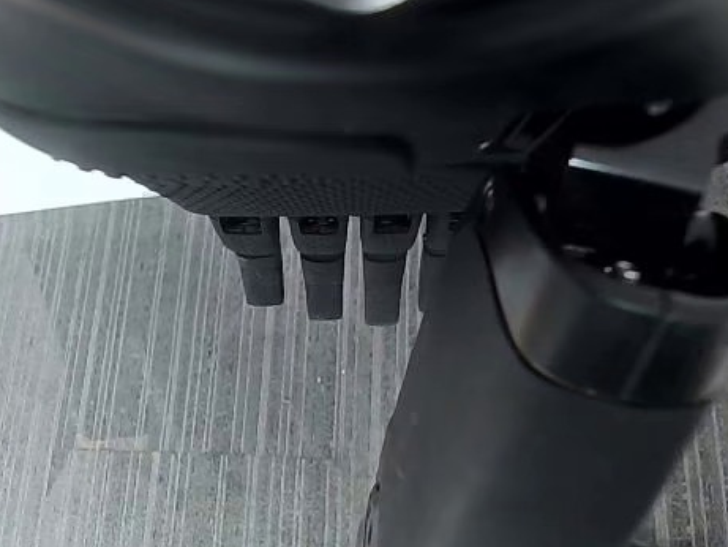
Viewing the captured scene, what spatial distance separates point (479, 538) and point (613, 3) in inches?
2.74

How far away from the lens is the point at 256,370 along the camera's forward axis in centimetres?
61.4

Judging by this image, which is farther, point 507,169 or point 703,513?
point 703,513

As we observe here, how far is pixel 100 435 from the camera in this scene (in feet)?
2.143

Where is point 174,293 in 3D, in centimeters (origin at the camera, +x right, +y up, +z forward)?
(-26.8, -2.9, 67.2)

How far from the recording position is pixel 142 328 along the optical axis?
0.673 m

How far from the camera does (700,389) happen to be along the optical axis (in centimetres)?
5.4

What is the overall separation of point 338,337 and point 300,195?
1.713 ft

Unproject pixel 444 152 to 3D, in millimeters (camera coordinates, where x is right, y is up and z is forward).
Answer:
(10, 15, 61)

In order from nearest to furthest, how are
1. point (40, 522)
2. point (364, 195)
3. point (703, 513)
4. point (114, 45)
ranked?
point (114, 45) → point (364, 195) → point (703, 513) → point (40, 522)

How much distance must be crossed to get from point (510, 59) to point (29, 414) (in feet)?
2.799

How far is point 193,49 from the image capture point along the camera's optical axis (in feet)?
0.164

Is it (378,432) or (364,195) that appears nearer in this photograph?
(364,195)

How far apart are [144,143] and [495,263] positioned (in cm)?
4.7

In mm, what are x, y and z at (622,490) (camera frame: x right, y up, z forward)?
(33, -28, 60)

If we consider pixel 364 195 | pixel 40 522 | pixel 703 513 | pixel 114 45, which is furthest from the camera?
pixel 40 522

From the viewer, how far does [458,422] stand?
6.7cm

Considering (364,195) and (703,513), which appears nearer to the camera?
(364,195)

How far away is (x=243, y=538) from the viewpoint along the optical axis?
57.1cm

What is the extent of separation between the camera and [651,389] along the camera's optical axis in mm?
54

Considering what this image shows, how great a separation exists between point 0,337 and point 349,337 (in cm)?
57.2

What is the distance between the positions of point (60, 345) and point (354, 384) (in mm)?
459

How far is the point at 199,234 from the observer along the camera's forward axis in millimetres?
681
